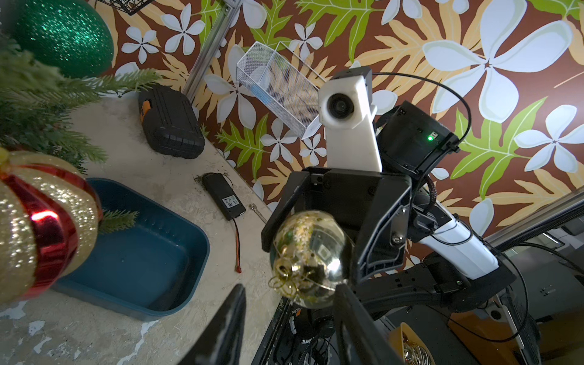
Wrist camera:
Q: In gripper-forward terms, how far away is the green glitter ornament at 63,34 from the tips?
[1] 10.7 cm [2] 35.3 cm [3] 19.4 cm
A: 1
Q: distance gripper fingertips→the shiny gold ball at 311,262?
[1] 3.8 cm [2] 2.1 cm
A: 2
Q: Left or right of the gripper: the green glitter ornament at 63,34?
[1] right [2] left
A: 2
Q: For pointing straight at the green glitter ornament at 63,34, is the needed shift up or down in the camera frame?
[1] up [2] down
A: 1
